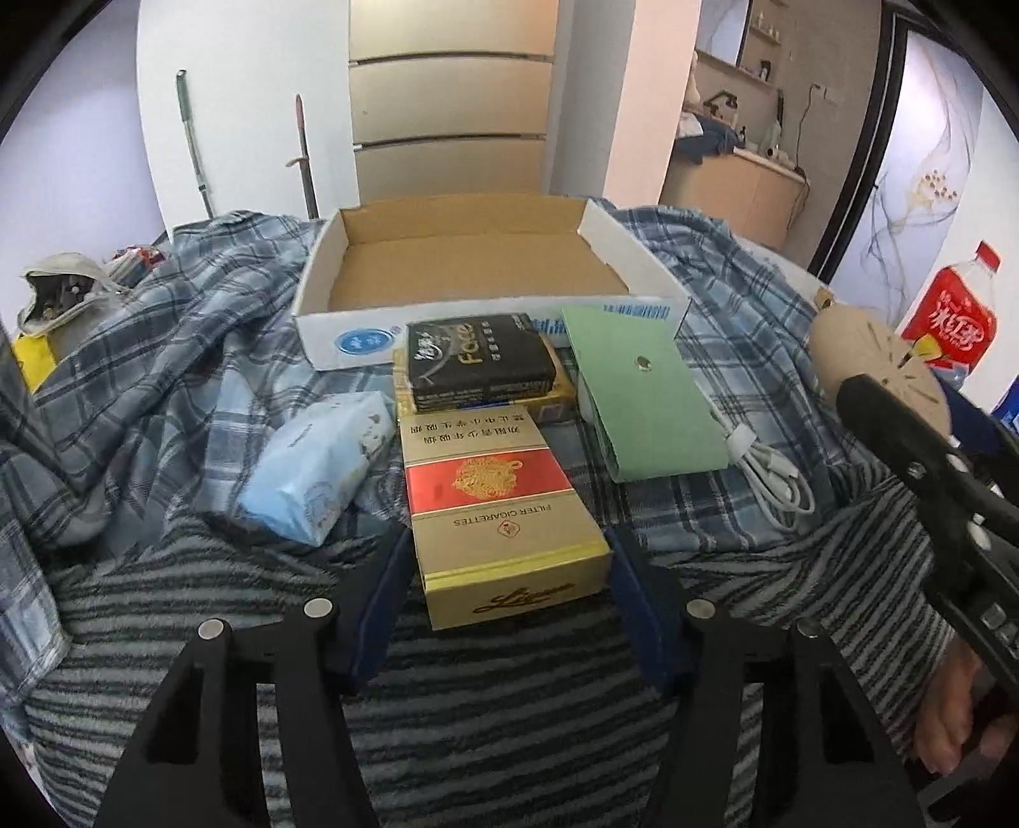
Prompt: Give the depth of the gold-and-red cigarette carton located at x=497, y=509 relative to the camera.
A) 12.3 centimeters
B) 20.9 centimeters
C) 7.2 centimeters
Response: A

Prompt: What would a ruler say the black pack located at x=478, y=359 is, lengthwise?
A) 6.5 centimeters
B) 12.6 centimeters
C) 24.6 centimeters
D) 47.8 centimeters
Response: A

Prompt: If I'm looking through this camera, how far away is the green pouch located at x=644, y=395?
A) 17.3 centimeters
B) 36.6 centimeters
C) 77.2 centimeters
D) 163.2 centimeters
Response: A

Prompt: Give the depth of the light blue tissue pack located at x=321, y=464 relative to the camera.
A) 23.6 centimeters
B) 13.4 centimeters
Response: B

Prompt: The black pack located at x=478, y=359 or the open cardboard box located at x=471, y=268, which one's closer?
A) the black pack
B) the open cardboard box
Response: A

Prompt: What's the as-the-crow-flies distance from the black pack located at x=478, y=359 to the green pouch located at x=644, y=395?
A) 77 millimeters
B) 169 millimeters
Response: A

